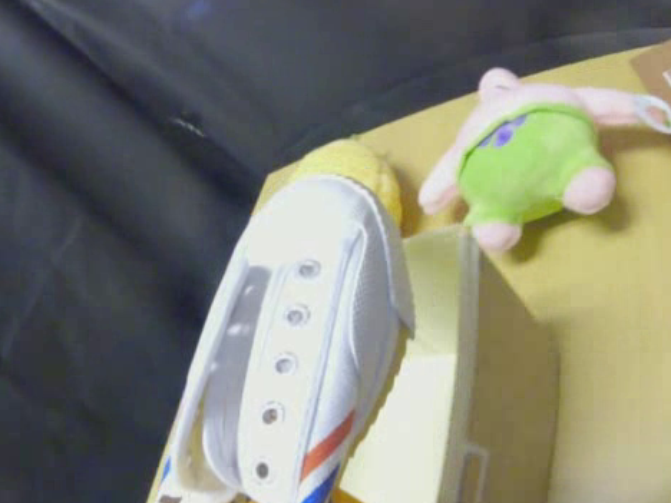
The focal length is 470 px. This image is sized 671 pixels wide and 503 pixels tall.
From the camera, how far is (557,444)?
0.282 metres

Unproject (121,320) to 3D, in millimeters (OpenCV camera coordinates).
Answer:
(-373, 129, 751)

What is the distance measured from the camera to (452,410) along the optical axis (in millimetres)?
171

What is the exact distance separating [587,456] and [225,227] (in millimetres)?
835

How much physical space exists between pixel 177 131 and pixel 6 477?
2.657 feet

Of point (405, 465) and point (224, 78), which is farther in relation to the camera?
point (224, 78)

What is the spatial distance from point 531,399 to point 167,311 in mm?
715

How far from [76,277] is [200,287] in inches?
9.81

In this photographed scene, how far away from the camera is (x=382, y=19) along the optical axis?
68.1 centimetres

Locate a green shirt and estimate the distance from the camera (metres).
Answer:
(532, 159), 0.339 metres

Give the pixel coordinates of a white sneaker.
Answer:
(296, 353)

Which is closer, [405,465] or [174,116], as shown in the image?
[405,465]

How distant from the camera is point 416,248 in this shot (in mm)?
256

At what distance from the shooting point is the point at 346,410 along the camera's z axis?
11.8 centimetres

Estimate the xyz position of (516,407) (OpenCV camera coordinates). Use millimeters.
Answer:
(99, 93, 227)

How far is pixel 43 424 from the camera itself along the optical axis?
1.952 ft

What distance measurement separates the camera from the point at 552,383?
0.295 m

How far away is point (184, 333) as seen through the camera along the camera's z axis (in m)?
0.839

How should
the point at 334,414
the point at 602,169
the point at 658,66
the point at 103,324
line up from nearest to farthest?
the point at 334,414 → the point at 602,169 → the point at 658,66 → the point at 103,324

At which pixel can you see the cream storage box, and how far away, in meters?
(482,410), 0.190 meters
